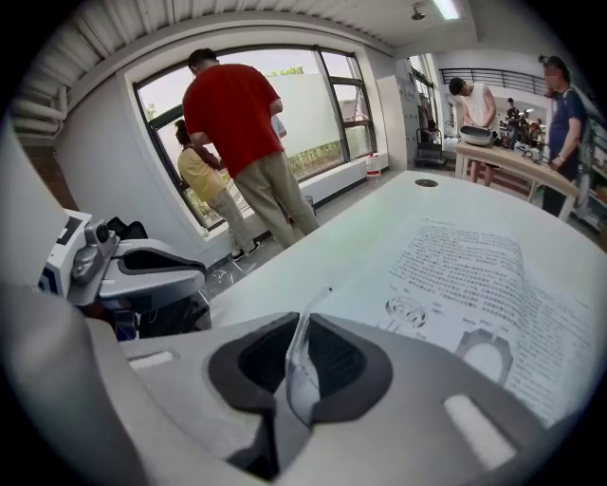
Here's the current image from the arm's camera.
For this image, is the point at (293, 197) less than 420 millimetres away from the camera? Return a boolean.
false

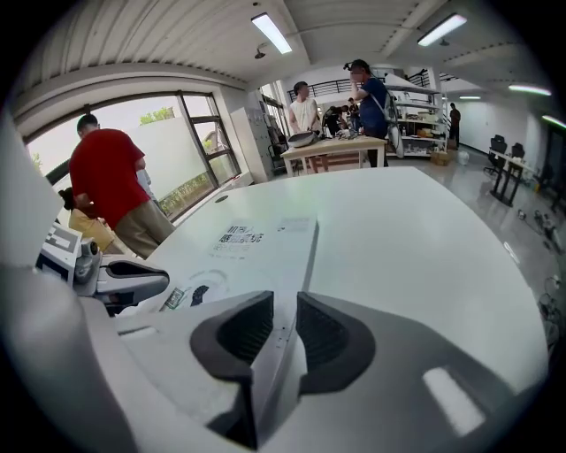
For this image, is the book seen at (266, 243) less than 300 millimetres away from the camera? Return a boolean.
true

